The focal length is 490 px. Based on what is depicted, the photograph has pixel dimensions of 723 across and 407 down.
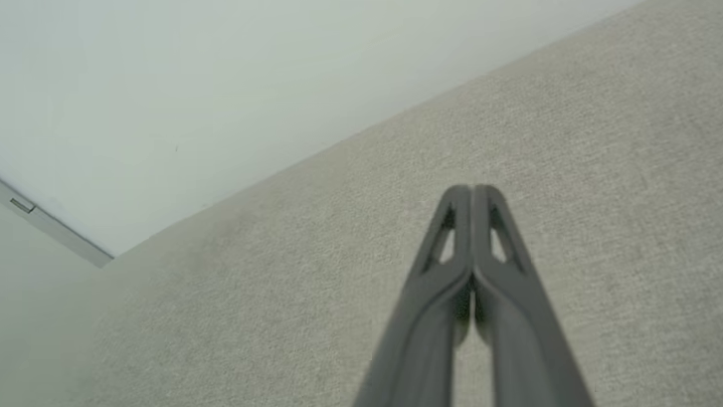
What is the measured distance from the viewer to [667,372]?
0.564 feet

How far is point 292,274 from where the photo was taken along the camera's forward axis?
0.39m

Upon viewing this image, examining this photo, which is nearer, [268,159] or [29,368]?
[29,368]

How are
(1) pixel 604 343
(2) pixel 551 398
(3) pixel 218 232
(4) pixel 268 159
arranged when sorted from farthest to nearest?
(4) pixel 268 159
(3) pixel 218 232
(1) pixel 604 343
(2) pixel 551 398

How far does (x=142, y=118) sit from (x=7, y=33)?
8.05 inches

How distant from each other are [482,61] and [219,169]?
0.48 meters

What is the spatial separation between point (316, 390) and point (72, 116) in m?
0.75

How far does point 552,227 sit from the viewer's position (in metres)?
0.25

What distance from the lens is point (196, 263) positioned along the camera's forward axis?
524 mm

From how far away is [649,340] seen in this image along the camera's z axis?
18.3cm

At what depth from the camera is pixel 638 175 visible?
0.24 metres

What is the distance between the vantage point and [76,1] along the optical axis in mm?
711

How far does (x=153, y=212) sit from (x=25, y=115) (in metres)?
0.24

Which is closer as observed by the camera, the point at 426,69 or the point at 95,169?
the point at 426,69

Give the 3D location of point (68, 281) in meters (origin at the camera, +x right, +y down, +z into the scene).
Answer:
(-0.534, 0.141, 1.027)

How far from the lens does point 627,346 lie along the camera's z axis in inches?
7.38

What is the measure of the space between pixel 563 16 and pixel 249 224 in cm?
43.9

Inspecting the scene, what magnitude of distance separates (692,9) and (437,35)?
1.128 ft

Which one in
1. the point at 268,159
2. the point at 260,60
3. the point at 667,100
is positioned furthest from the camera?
the point at 268,159

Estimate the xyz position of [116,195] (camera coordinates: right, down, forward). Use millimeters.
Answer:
(-427, -17, 966)

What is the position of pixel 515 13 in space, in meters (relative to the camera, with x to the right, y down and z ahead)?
(0.189, -0.238, 0.571)

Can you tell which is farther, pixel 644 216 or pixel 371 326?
pixel 371 326

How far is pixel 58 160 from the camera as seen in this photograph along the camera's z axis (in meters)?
0.93
